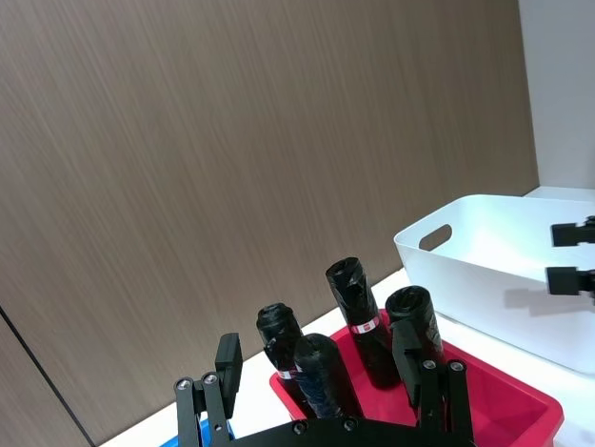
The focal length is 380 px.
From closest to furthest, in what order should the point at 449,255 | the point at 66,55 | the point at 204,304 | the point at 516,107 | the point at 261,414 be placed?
the point at 66,55 → the point at 261,414 → the point at 204,304 → the point at 449,255 → the point at 516,107

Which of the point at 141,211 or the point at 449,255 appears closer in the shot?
the point at 141,211

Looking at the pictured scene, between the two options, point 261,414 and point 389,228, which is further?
point 389,228

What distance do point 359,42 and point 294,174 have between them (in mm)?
239

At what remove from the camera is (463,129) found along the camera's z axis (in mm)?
717

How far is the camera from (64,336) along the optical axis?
0.478 metres

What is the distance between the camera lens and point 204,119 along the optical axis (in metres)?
0.511

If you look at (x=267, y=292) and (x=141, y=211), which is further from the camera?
(x=267, y=292)

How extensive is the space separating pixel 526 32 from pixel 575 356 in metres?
0.630

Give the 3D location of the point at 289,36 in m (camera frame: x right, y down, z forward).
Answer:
(-0.011, -0.274, 0.544)

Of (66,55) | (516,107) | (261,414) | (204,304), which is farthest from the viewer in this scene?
(516,107)

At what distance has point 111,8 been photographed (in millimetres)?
444

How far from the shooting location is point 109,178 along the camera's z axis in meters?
0.472

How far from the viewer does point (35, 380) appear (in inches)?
18.51

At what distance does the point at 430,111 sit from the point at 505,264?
29.7cm

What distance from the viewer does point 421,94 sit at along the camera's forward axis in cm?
66.2

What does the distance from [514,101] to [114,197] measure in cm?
76.9

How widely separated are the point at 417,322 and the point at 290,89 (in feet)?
1.282

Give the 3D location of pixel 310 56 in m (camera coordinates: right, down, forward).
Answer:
(0.020, -0.253, 0.563)

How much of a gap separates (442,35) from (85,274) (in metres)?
0.688

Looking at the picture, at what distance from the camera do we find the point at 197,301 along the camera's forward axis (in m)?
0.546

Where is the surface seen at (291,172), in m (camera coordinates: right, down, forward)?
(-0.009, -0.079, 0.579)

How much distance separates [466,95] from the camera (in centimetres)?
70.7
